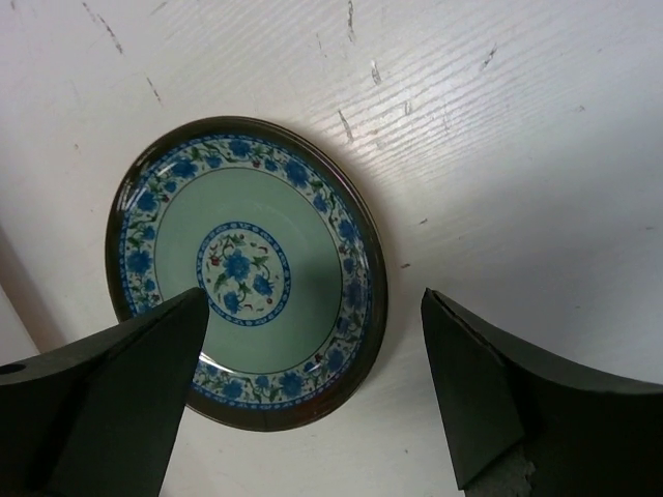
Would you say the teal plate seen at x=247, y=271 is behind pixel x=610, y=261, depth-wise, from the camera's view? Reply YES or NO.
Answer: YES
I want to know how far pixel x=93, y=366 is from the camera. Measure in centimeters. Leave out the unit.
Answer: 8.0
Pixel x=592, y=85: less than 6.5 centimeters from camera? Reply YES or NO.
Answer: NO
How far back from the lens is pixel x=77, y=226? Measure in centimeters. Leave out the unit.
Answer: 24.2
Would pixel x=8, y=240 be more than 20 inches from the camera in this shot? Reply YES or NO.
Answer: NO
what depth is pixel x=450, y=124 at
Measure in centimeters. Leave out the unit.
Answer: 16.8
